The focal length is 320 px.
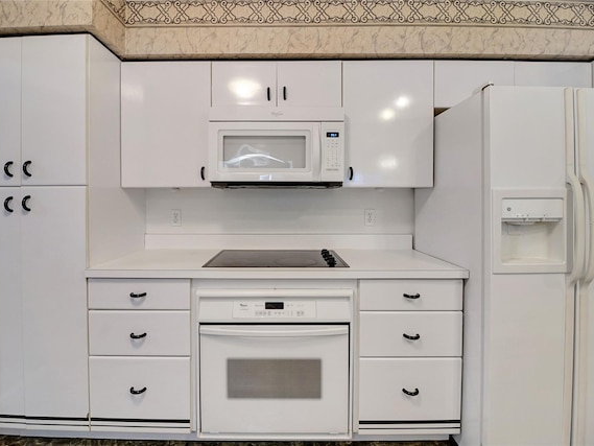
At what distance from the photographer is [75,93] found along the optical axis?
1510 millimetres

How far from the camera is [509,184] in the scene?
131 centimetres

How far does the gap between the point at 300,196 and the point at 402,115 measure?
2.61ft

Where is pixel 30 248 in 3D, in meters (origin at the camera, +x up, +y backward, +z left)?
(-0.12, -1.52, 1.28)

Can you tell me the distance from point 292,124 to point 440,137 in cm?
82

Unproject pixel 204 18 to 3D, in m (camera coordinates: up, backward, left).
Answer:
(1.16, -1.79, 0.53)

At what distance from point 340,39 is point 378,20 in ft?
0.77

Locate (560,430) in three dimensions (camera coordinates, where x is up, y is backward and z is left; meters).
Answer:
(-0.88, -1.36, -1.11)

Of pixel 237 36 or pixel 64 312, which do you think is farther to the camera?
pixel 237 36

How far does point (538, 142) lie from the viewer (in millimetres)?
1313

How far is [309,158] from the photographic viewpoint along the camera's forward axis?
5.56 ft

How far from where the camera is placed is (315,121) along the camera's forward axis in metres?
1.68

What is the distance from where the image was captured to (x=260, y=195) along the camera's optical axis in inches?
84.2

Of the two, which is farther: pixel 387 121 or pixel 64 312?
pixel 387 121

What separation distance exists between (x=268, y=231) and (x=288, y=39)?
1.16 meters

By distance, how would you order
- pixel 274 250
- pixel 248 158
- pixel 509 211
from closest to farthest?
pixel 509 211, pixel 248 158, pixel 274 250

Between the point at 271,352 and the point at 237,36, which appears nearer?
the point at 271,352

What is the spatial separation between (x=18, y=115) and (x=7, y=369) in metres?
1.24

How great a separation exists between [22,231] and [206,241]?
948mm

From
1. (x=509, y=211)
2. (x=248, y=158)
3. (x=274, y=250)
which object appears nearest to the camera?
(x=509, y=211)

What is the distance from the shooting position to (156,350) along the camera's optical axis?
151 cm

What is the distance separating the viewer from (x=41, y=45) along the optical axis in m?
1.51

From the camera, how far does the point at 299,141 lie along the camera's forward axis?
1.72 m
